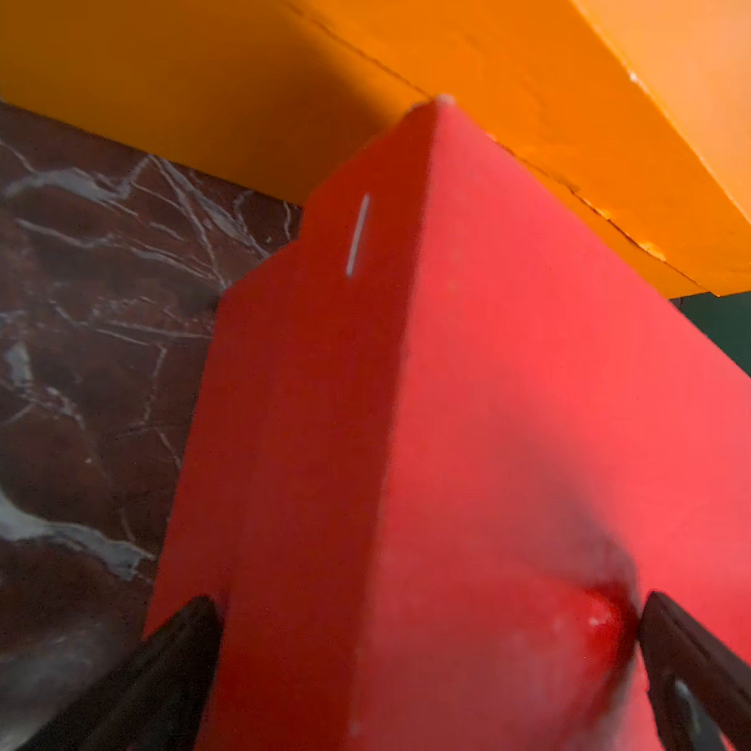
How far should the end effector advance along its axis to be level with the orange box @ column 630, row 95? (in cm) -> About 6.0 cm.
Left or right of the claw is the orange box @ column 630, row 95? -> Pretty sure it's right.
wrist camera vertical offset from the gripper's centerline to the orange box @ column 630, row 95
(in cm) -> Offset is 9.9 cm up.
